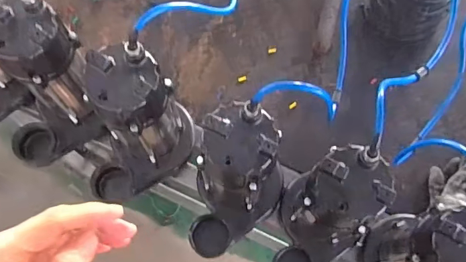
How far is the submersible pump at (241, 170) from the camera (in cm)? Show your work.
Edges: (232, 101), (217, 257)
Physical span: about 22.0 cm
Span in the image = sqrt((232 - 217)^2 + (257 - 101)^2) = 157 px
Focal length: about 440 px
Depth = focal length * physical span / span in the image = 440 * 22.0 / 157 = 61.7 cm
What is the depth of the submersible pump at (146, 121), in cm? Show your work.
Edges: (123, 42), (122, 202)
Physical span: about 23.0 cm
Span in the image = sqrt((123 - 122)^2 + (202 - 42)^2) = 160 px
Depth = focal length * physical span / span in the image = 440 * 23.0 / 160 = 63.2 cm
